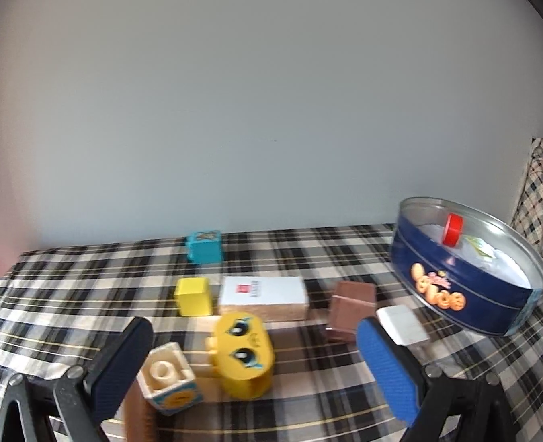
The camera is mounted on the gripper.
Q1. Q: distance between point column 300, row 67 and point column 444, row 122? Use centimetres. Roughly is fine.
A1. 31 cm.

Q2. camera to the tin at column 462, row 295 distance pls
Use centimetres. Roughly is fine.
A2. 18 cm.

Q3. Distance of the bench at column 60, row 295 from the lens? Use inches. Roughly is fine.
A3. 8 in.

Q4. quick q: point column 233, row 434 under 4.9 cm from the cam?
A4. No.

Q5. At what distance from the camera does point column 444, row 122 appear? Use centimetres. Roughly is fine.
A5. 37 cm.

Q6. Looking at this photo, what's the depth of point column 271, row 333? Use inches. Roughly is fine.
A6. 8 in.

